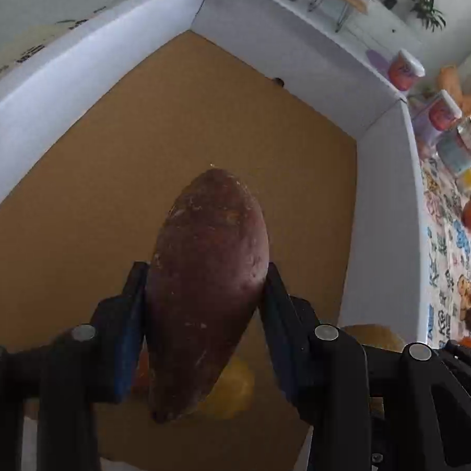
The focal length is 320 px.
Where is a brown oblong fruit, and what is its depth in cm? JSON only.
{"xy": [207, 272], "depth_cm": 8.7}
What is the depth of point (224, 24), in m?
0.371
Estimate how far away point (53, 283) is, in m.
0.188
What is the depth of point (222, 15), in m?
0.364
